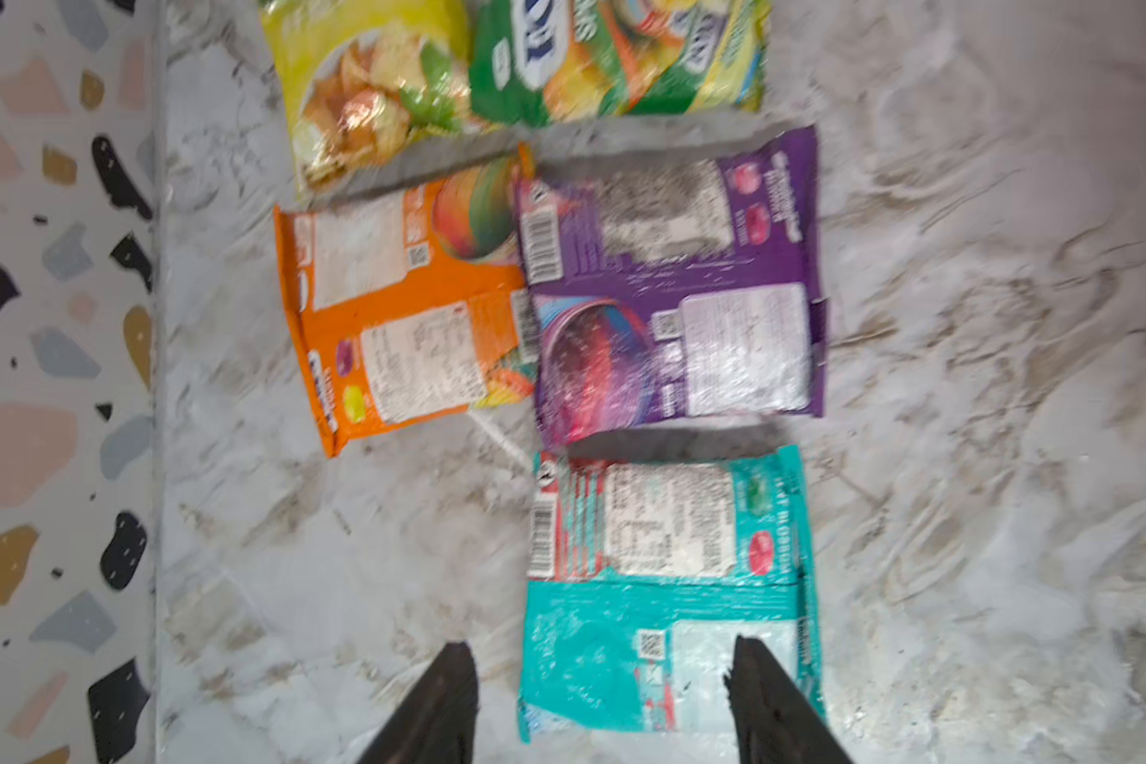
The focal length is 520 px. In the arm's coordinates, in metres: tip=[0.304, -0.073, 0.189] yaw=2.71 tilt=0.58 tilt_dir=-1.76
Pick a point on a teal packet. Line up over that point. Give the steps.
Teal packet: at (645, 614)
Going straight down, the gripper lands at: (657, 519)
Gap right in the image ≈ -0.006 m
Gap up in the image ≈ -0.040 m
Image right, in the arm's axes = (cos(yaw), sin(yaw)) = (cos(2.71), sin(2.71)) = (-0.908, 0.418)
Image up, in the arm's axes = (-sin(yaw), cos(yaw)) = (-0.418, -0.908)
Move = gap right · image right + gap up · image up = -0.006 · (-0.908, 0.418) + (-0.040) · (-0.418, -0.908) = (0.022, 0.034) m
Target = tip + move = (0.304, -0.073) + (0.022, 0.034) = (0.326, -0.039) m
Length of the move = √(0.022² + 0.034²) = 0.040 m
Lined up before the move (within 0.02 m)? 0.040 ≥ 0.02, so no
